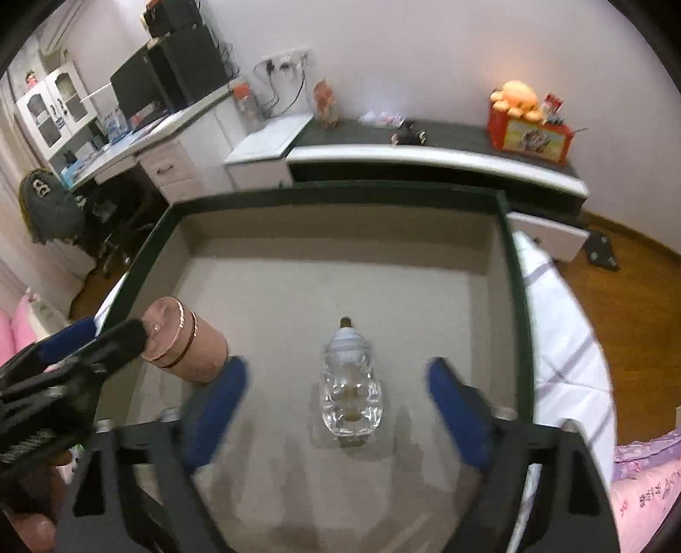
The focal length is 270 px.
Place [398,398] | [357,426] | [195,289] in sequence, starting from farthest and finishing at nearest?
[195,289], [398,398], [357,426]

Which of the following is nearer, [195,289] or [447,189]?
[447,189]

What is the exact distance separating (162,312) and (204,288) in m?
0.078

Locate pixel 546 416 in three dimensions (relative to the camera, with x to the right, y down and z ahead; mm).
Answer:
(128, 83, 110)

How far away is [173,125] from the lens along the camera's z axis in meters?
0.711

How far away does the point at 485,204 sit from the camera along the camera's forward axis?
0.155 m

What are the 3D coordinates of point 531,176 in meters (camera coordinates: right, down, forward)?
(0.653, -0.353, 0.689)

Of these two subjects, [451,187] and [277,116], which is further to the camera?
[277,116]

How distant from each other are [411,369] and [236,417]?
0.386ft

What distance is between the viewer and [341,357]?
0.132 metres

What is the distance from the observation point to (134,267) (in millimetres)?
181

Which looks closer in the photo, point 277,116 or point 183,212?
point 183,212

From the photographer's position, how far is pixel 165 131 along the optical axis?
70.6cm

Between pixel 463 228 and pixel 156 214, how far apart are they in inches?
87.91

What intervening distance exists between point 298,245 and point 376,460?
0.563 ft

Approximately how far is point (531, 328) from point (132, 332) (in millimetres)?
184

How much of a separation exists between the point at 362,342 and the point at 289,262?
0.331 feet

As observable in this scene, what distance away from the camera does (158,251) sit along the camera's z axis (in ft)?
0.673

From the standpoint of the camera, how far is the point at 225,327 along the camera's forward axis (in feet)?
0.621

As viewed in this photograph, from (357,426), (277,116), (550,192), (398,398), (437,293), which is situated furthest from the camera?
(277,116)

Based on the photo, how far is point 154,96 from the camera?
2.985 ft

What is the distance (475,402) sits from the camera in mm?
72

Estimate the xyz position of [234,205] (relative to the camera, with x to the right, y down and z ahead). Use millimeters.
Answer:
(-89, -61, 208)
